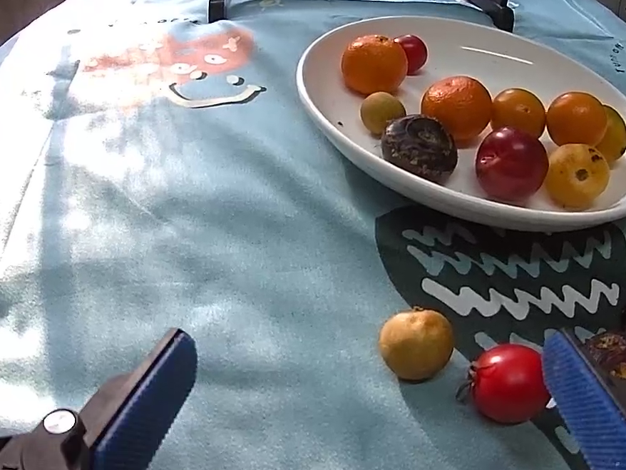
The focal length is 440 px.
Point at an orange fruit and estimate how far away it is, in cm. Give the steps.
Position in the image: (373, 65)
Endpoints: (341, 69), (406, 60)
Span in the image = √((406 − 341)² + (69 − 60)²) = 66 px
Actual span ≈ 4.6 cm
Depth = focal length × actual span ÷ span in the image = 440 × 4.6 ÷ 66 = 30.7 cm
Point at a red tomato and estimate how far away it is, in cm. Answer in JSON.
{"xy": [508, 390], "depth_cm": 14.0}
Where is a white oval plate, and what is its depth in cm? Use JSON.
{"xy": [500, 58], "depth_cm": 36.6}
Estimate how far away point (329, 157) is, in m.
0.252
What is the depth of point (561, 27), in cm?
50.9
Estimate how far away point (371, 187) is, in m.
0.242
